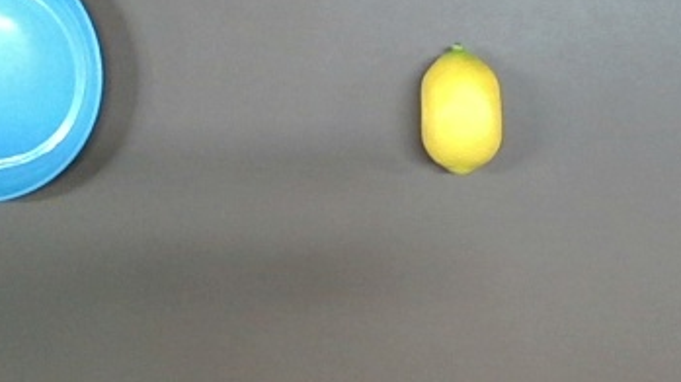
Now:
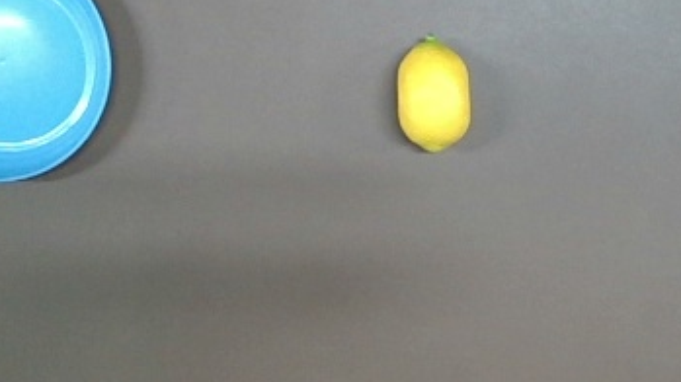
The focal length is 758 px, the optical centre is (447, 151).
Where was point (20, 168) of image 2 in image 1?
[2, 188]
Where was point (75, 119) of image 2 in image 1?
[62, 134]
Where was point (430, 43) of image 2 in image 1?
[457, 54]
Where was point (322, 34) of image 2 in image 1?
[337, 41]
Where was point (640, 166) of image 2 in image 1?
out of view
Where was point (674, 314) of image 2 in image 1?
out of view
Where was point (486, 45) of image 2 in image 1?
[519, 55]
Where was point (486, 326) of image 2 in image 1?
[514, 364]
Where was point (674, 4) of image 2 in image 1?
out of view
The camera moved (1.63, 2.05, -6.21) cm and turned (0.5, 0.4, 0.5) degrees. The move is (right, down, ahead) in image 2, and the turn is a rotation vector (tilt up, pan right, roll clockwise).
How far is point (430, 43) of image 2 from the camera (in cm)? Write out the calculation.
Match in image 1: (457, 54)
Lens distortion: small
With the camera's turn undone = (457, 54) rotated by (-0.5, -0.4, -0.5) degrees = (451, 61)
Disparity in x = 451 − 430 = 21 px
Pixels from centre = 451 − 447 = 4 px
Depth = (focal length × move right − pixels from centre × move ahead) / disparity = (758 × 1.63 − 4 × (-6.21)) / 21 = (1235.54 − (-24.84)) / 21 = 1260.38 / 21 = 60.0 cm
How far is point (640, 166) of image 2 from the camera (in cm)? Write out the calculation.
Match in image 1: out of view, so can't triangulate
Estimated depth ≈ 64.9 cm
